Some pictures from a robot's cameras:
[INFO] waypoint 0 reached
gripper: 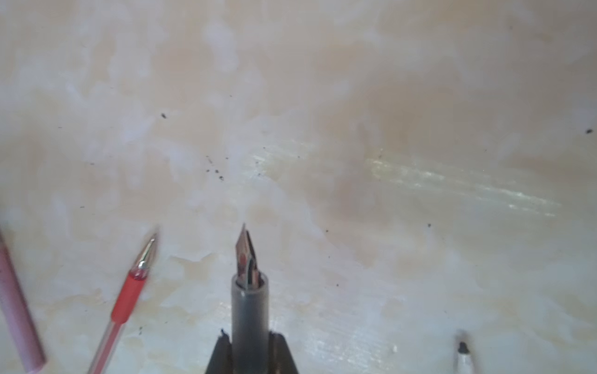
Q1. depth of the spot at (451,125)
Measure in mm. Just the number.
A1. 141

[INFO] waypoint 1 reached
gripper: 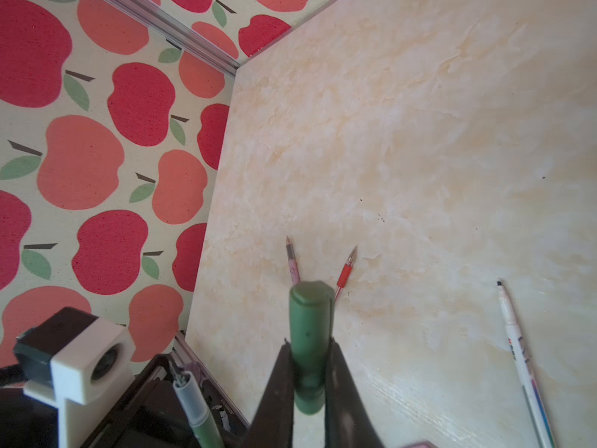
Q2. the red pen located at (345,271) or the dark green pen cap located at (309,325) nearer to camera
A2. dark green pen cap

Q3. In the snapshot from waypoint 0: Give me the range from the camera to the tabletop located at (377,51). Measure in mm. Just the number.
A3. 140

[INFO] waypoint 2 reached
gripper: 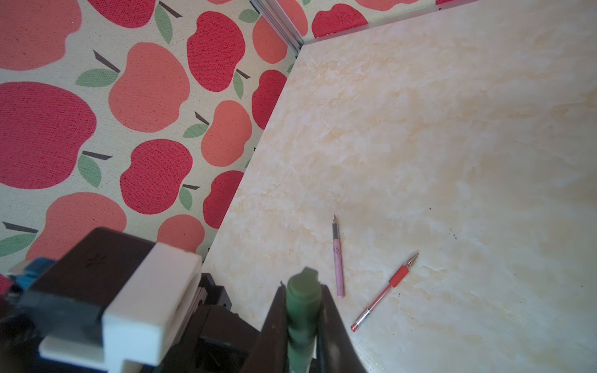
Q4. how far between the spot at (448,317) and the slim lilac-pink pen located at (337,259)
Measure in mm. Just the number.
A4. 153

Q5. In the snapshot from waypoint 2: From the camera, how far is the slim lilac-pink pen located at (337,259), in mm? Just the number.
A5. 343

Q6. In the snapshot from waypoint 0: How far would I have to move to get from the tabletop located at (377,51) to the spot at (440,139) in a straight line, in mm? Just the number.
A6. 44

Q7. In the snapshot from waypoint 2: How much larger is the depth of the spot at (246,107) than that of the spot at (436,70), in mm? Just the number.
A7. 293

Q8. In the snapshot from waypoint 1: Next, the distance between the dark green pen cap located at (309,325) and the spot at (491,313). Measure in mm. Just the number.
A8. 222

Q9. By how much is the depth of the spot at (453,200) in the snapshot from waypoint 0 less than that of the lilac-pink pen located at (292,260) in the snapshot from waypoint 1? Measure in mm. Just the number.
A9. 265

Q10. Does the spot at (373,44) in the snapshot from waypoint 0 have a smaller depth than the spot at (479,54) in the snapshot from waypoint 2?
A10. Yes.

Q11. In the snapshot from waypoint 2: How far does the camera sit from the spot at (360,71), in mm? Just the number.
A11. 461

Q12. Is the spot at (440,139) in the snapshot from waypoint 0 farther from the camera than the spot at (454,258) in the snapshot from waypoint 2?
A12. No.

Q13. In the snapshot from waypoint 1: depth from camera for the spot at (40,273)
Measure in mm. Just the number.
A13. 535

